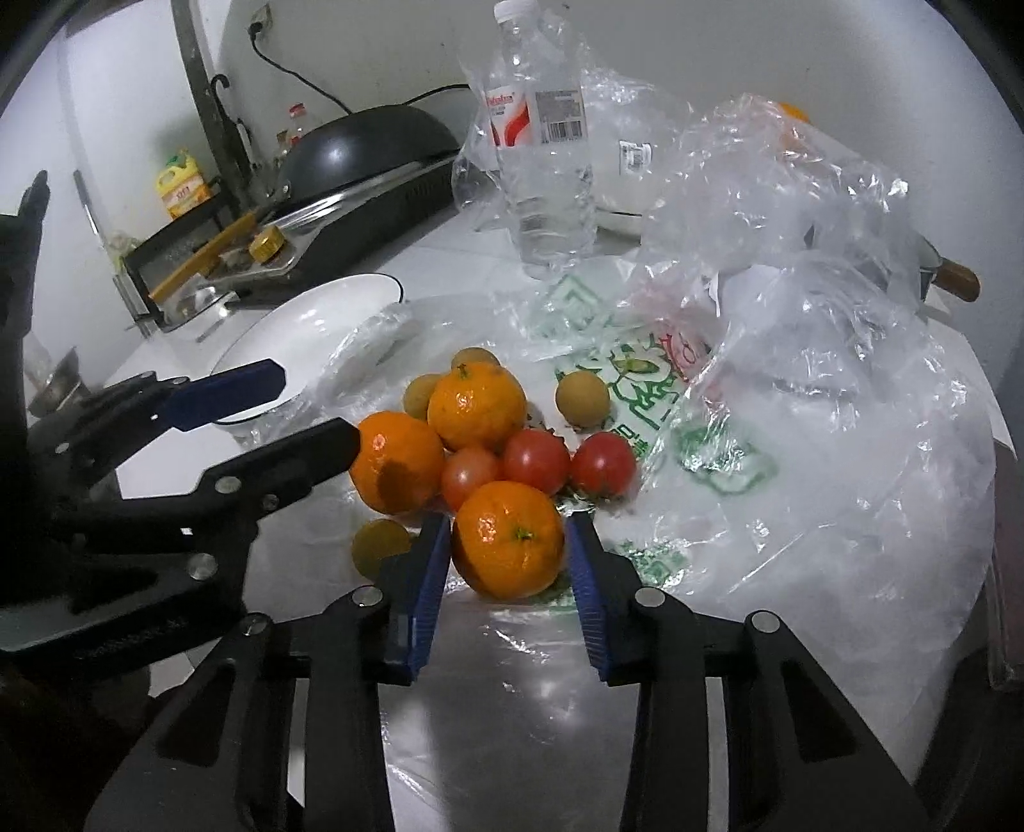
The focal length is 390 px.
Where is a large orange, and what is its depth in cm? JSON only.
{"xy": [506, 547], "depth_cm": 11.4}
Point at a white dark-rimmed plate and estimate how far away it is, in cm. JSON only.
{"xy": [304, 330], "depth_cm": 31.1}
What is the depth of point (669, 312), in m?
0.170
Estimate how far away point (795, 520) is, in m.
0.122
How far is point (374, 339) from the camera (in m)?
0.197
